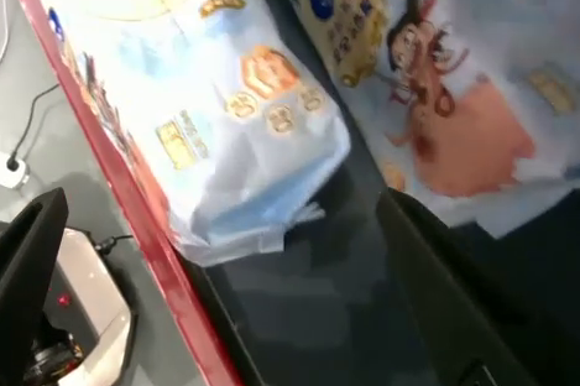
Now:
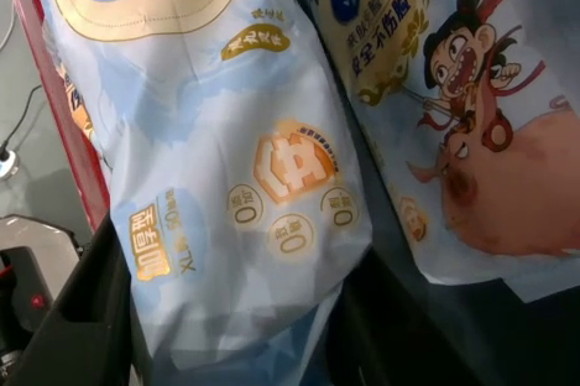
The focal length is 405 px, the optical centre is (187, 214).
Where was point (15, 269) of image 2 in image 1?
hidden
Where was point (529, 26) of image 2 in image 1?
[455, 21]
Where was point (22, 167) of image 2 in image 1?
[33, 175]
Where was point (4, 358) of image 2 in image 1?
[37, 356]
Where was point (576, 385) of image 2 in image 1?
[542, 301]
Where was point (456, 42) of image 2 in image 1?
[408, 35]
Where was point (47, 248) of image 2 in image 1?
[67, 249]
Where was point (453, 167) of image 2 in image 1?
[417, 131]
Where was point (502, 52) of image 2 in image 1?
[439, 41]
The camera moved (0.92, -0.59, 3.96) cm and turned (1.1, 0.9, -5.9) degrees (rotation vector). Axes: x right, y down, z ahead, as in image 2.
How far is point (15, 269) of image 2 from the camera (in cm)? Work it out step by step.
Match in image 1: hidden, so can't triangulate
Estimated depth ~ 92.4 cm
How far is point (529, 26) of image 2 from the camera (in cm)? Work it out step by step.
Match in image 1: (455, 21)
Lens distortion: small
Without the rotation = (455, 21) rotated by (-1.1, -0.9, 5.9) degrees = (461, 60)
Disparity in x = 461 - 529 = -68 px
Pixels from centre = 461 - 187 = 274 px
Depth = (focal length * move right - pixels from centre * move ahead) / disparity = (405 * 0.92 - 274 * 3.96) / (-68) = (372.6 - 1085.04) / (-68) = -712.44 / (-68) = 10.5 cm
